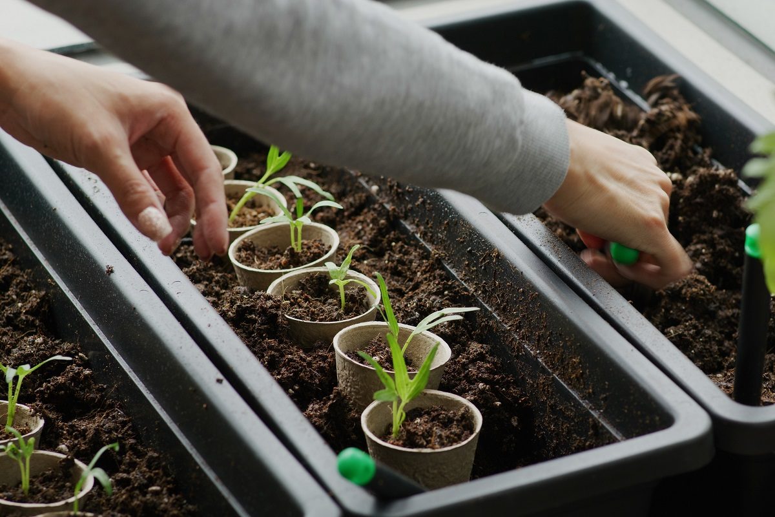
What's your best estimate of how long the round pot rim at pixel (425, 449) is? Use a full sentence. Based on the photo, the length of the round pot rim at pixel (425, 449) is estimated at 6.1 cm.
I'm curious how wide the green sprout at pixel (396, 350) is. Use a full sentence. Width-wise, the green sprout at pixel (396, 350) comes in at 3.6 cm.
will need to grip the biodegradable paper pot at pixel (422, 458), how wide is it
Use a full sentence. For the biodegradable paper pot at pixel (422, 458), the width is 5.9 cm.
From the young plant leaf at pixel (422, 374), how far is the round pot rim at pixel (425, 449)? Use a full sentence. The direct distance between the young plant leaf at pixel (422, 374) and the round pot rim at pixel (425, 449) works out to 3.7 cm.
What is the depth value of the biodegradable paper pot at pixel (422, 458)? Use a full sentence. The depth of the biodegradable paper pot at pixel (422, 458) is 73.5 cm.
